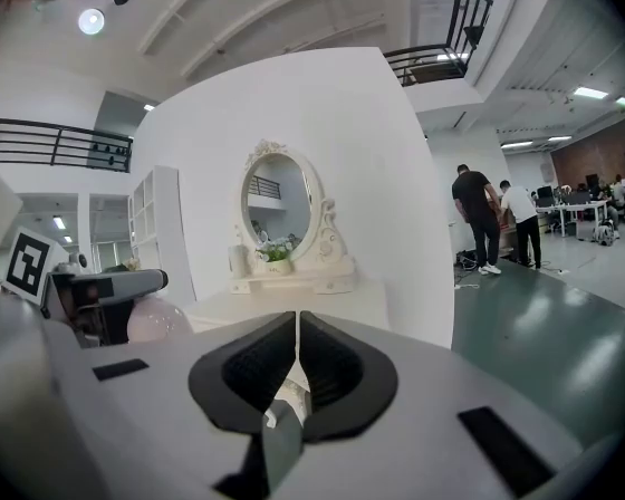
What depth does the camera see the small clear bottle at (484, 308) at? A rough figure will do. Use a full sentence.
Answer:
This image doesn't seem to have a small clear bottle in it.
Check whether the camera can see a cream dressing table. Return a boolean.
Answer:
True
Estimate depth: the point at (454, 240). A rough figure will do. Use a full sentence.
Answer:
From the viewpoint of this photo, the point at (454, 240) is 280 cm away.
